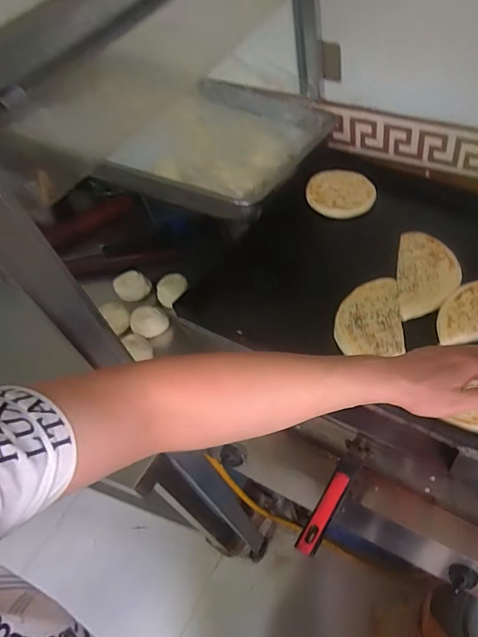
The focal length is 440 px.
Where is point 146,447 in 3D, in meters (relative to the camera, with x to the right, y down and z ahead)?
(-0.076, 0.128, 0.427)

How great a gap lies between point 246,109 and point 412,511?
3.006 ft

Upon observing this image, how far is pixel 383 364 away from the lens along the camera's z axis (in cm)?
44.5

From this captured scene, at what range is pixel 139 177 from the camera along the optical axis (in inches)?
33.57

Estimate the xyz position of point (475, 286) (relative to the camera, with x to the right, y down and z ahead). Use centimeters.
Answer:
(38.4, -4.6, 65.0)

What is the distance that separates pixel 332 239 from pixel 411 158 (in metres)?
0.234

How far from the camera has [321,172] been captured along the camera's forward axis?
921mm

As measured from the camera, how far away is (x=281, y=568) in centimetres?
138.7

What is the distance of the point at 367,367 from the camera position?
441mm

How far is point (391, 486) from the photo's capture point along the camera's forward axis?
697mm

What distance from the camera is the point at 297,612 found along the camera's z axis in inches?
50.43

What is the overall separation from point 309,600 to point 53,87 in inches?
59.26

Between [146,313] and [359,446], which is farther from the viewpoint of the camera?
[146,313]

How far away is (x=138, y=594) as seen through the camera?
142.8 centimetres

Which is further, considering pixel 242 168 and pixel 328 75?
pixel 328 75

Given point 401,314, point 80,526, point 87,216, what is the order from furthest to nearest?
point 80,526, point 87,216, point 401,314

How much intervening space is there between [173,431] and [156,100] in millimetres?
888

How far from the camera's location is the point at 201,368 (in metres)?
0.437

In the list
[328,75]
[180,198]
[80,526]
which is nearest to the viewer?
[180,198]

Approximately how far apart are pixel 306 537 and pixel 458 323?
38.9 centimetres

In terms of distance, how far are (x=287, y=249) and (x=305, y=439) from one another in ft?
1.516

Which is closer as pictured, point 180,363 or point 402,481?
point 180,363

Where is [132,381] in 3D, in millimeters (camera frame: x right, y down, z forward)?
(-82, 66, 420)
